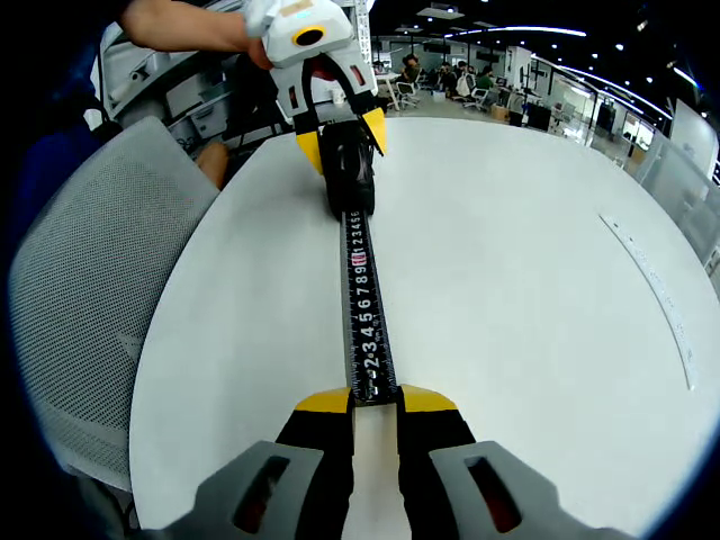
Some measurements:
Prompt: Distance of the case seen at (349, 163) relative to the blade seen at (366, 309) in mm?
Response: The direct distance between the blade seen at (366, 309) and the case seen at (349, 163) works out to 128 mm.

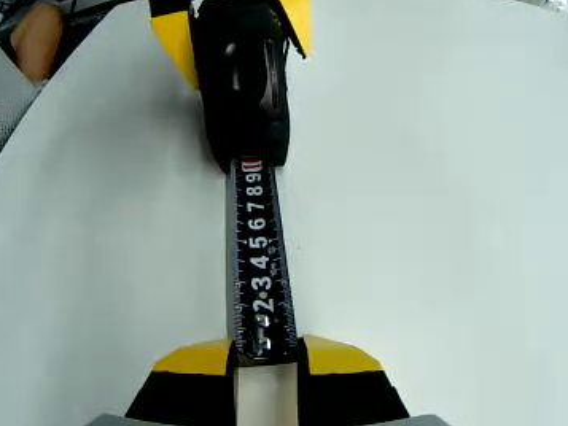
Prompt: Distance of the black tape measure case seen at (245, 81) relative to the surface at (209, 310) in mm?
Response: The direct distance between the surface at (209, 310) and the black tape measure case seen at (245, 81) works out to 107 mm.

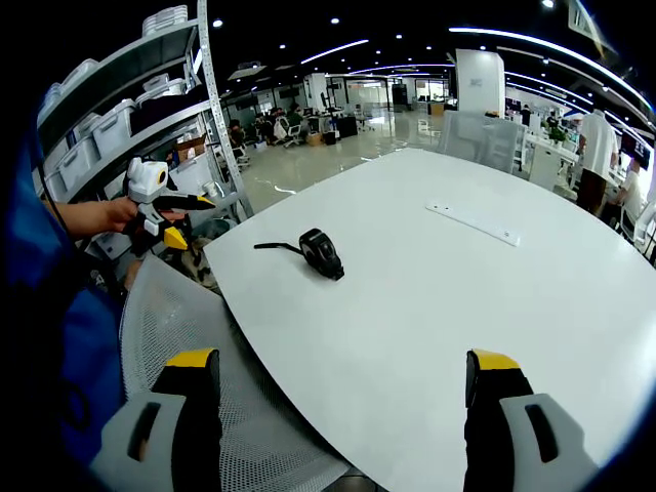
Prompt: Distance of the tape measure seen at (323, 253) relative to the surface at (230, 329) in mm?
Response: The direct distance between the surface at (230, 329) and the tape measure seen at (323, 253) works out to 248 mm.

